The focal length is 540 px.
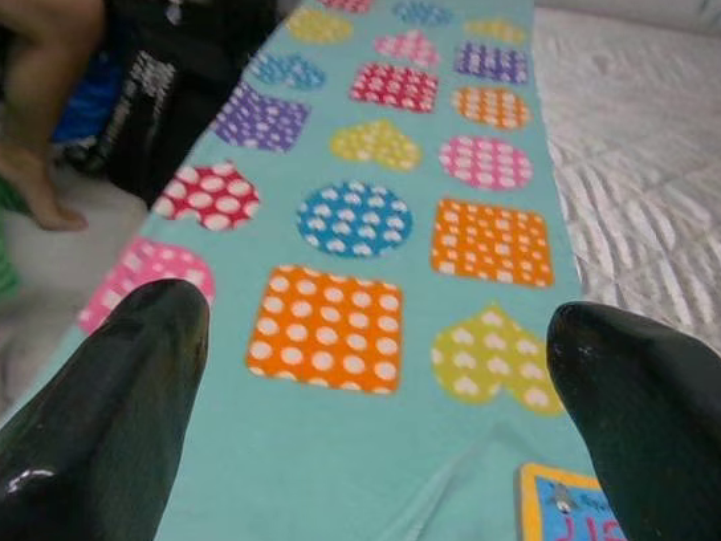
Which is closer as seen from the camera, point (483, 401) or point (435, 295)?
point (483, 401)

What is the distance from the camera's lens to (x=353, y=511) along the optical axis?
1.219ft

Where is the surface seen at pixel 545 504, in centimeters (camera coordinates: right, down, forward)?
(13.5, 17.0, 39.0)

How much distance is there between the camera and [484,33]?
108.1cm

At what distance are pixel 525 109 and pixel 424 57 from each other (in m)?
0.212

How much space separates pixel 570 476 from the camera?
409mm

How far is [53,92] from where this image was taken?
2.904ft

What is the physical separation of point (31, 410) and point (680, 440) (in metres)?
0.077

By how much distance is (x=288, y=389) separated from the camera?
44.4 centimetres

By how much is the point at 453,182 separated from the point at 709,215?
0.341 meters

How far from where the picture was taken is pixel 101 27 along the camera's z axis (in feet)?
2.794

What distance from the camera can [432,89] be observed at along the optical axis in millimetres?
884

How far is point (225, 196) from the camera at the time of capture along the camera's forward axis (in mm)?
622

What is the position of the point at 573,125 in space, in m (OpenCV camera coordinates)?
(0.335, -0.228, 0.861)

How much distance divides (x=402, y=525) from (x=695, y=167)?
0.719 meters

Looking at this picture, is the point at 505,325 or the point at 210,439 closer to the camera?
the point at 210,439

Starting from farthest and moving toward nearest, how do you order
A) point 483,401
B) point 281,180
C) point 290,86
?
point 290,86 → point 281,180 → point 483,401

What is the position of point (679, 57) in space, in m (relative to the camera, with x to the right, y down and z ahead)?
(0.657, -0.438, 1.133)

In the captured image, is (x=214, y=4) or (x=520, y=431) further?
(x=214, y=4)

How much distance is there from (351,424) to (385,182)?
35.1 cm

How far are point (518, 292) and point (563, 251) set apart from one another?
0.102 m

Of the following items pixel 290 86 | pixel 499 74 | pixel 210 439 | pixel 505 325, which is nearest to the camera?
pixel 210 439

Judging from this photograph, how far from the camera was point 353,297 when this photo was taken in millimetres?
533
